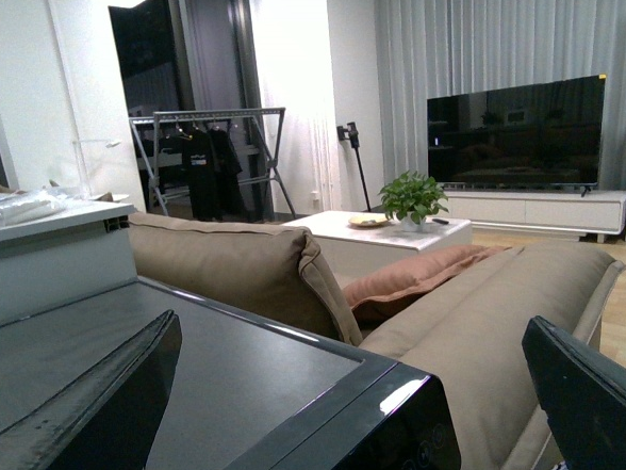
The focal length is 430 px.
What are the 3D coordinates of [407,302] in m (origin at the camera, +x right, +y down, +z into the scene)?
(0.241, 0.172, 1.084)

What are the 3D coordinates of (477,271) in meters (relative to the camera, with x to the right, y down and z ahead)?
(0.407, 0.090, 1.052)

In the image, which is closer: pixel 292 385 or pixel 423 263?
pixel 292 385

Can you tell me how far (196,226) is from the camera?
98.7 cm

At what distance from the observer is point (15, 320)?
0.592 metres

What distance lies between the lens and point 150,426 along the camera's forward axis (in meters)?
0.086

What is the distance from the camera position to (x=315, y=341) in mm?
436

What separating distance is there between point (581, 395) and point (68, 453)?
0.295 feet

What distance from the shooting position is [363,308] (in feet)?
3.666

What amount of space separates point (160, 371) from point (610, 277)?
1299 millimetres

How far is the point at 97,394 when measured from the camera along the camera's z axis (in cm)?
7.0

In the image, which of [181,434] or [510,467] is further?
[510,467]

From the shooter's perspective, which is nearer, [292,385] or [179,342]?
[179,342]

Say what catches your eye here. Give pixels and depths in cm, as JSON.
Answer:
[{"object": "tan sofa", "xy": [479, 306], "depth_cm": 79.0}]

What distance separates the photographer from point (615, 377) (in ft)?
0.250

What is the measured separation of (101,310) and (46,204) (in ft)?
0.669

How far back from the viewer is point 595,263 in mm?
1098

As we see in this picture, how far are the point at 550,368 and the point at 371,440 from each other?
0.745 feet
